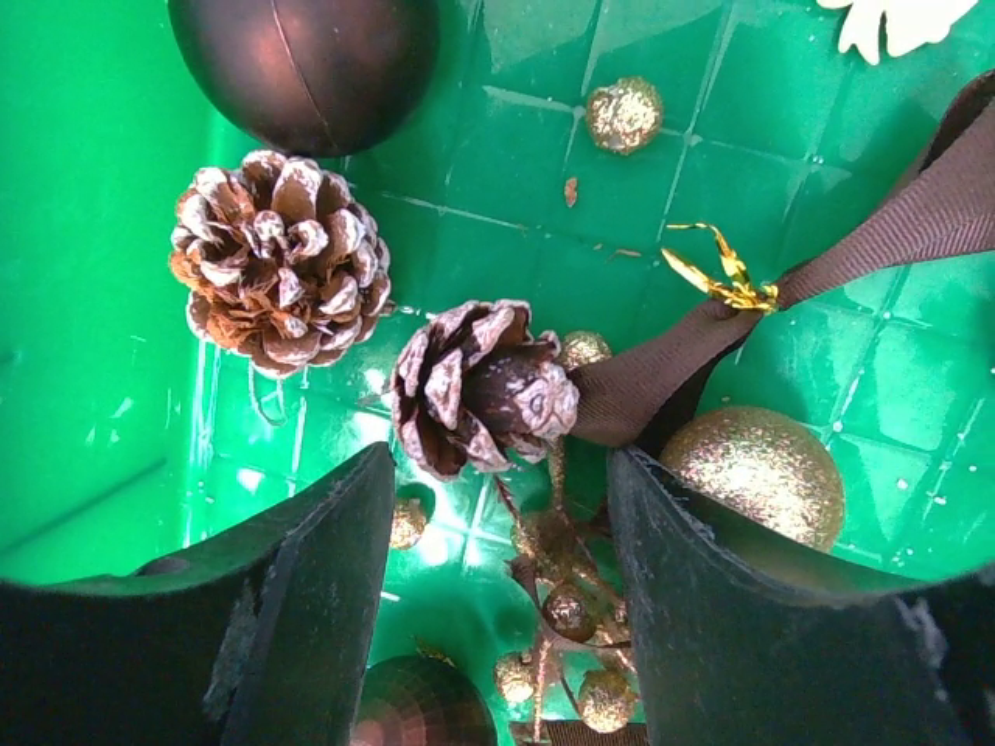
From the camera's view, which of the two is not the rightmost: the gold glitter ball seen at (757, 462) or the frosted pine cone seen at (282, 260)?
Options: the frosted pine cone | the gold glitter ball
the frosted pine cone
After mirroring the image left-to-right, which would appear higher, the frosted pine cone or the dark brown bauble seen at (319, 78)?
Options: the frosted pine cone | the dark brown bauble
the dark brown bauble
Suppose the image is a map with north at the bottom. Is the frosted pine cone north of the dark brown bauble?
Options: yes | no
yes
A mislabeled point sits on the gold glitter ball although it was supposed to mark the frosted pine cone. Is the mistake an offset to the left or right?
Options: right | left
right
